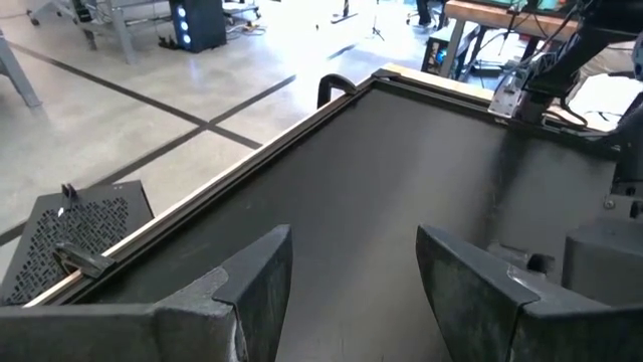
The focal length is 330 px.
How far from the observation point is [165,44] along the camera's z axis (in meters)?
3.94

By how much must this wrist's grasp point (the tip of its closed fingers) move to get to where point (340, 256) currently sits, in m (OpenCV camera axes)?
(0.010, 0.078, 0.326)

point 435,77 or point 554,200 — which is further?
point 435,77

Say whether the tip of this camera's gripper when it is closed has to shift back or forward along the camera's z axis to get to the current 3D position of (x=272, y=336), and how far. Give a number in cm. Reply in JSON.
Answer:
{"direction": "back", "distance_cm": 2.7}

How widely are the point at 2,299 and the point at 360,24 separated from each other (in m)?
5.31

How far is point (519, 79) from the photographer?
27.75 inches

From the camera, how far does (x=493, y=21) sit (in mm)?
1887

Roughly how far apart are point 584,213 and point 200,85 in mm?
3238

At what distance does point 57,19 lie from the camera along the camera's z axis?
14.848 feet

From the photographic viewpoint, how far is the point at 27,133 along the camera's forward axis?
237.5 cm

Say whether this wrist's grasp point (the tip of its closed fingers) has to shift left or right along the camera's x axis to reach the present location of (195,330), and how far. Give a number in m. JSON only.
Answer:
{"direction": "left", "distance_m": 0.028}

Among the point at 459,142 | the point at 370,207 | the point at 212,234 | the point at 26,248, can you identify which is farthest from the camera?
the point at 26,248

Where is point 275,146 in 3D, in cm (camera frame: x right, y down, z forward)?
(-9.1, -7.0, 60.7)

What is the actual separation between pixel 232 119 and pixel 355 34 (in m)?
2.88

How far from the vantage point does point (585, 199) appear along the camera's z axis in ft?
1.83

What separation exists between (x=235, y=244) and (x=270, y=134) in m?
2.16

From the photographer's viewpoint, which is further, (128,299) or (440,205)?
(440,205)

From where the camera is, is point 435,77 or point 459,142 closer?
point 459,142

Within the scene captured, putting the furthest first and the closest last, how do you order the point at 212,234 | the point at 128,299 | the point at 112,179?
the point at 112,179 > the point at 212,234 > the point at 128,299

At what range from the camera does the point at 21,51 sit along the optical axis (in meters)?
3.56

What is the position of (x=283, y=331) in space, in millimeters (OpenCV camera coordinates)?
(-45, 161, 354)

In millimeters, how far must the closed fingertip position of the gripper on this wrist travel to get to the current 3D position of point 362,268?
330

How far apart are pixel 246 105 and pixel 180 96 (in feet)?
2.09

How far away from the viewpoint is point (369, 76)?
0.88 meters

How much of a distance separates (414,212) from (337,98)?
38.6 cm

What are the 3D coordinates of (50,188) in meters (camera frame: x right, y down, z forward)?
(-1.660, 0.027, 1.948)

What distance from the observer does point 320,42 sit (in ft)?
14.30
